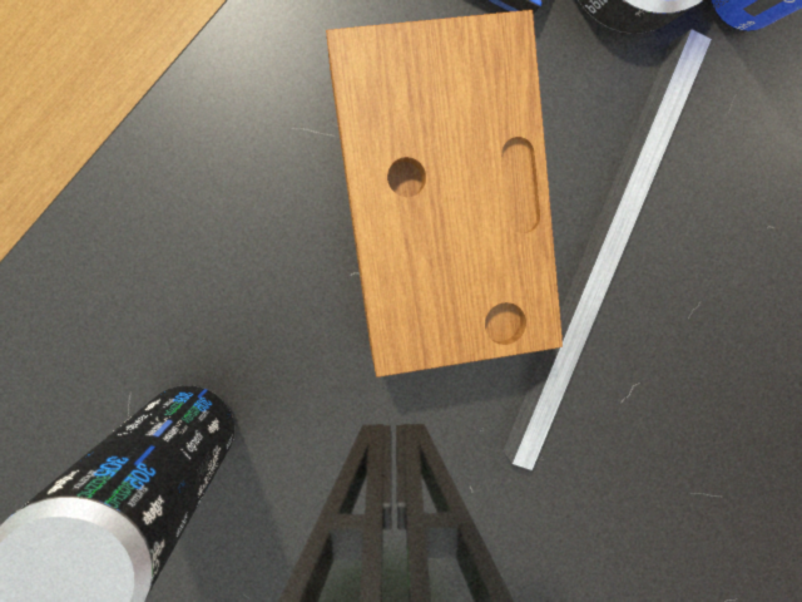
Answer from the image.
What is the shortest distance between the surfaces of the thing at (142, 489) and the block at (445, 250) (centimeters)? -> 9
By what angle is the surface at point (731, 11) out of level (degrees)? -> 90
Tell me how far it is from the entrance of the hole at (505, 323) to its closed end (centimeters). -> 1
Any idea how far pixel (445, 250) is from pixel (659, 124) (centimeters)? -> 15
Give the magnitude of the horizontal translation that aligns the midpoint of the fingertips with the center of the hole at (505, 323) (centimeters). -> 7
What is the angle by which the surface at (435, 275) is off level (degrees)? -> 0
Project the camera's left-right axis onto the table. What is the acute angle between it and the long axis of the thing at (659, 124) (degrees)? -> 69
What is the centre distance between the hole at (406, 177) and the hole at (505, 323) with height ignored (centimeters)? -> 9
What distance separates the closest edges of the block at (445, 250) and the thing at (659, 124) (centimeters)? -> 2
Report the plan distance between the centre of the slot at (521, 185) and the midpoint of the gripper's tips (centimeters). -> 10
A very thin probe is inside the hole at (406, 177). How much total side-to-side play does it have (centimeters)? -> 2
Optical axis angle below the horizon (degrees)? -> 80
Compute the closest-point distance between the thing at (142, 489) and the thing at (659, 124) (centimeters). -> 17
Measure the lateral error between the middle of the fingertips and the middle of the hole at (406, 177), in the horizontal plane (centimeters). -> 8
